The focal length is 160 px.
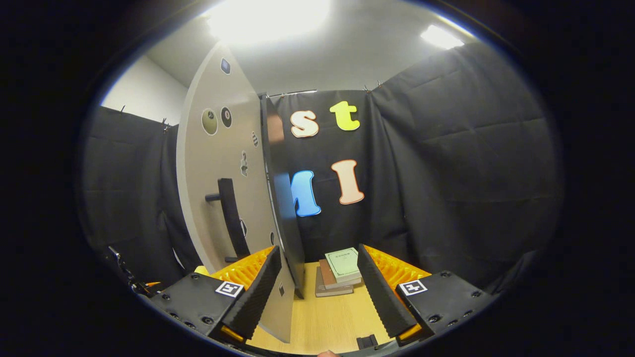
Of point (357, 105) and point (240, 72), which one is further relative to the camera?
point (357, 105)

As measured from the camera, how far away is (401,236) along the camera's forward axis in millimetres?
864

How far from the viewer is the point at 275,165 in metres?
0.502

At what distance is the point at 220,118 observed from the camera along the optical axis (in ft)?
0.672

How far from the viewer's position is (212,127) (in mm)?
179

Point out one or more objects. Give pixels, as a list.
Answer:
- pale ceiling [367, 54]

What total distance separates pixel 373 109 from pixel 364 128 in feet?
0.673

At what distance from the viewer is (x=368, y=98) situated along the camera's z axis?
1.044m

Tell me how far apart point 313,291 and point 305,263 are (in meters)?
0.289

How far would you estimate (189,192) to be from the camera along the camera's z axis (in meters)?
0.126

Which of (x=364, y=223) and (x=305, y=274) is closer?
(x=305, y=274)

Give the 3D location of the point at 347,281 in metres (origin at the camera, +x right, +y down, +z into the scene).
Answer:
(0.126, 0.488, 0.550)

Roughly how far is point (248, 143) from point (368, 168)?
82.2cm

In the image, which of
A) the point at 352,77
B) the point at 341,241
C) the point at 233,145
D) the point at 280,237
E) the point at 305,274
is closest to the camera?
the point at 233,145

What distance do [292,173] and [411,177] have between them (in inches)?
27.46

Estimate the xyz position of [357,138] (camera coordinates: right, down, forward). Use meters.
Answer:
(0.267, -0.335, 1.008)

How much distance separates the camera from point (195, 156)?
0.142m

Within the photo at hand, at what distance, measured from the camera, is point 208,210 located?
15.5 centimetres
